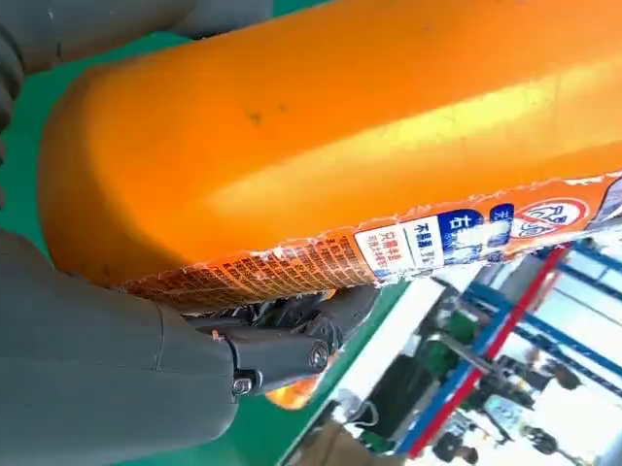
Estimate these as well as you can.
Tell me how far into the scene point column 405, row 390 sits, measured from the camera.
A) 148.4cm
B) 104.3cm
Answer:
B
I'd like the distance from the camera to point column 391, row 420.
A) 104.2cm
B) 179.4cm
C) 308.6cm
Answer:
A
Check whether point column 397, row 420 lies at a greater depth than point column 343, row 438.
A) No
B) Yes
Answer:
B
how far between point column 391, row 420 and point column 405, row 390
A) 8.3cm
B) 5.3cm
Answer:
A
